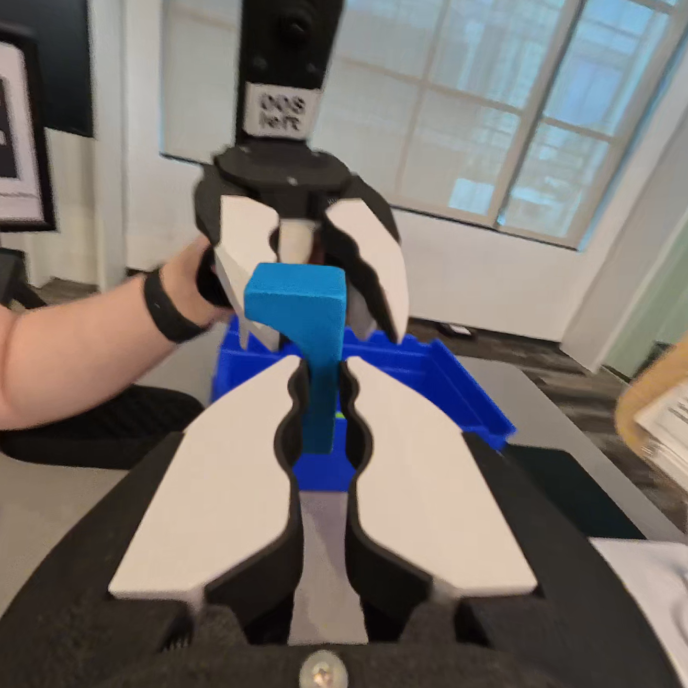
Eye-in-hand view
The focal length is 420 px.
If you stretched a string from the spot at (492, 99) straight to the spot at (72, 34), how long would it be? A rough figure will do. Answer in a sentence.
=> It comes to 2.5 meters.
If you stretched a string from the spot at (607, 518) straight to the spot at (517, 176), how long would it be? A rough figure will do. Answer in a sentence.
=> It comes to 3.0 meters.
If you stretched a string from the spot at (14, 127) straight to the spot at (82, 160), how long would it be? A rough figure will do. Answer in a sentence.
=> It comes to 1.9 meters.
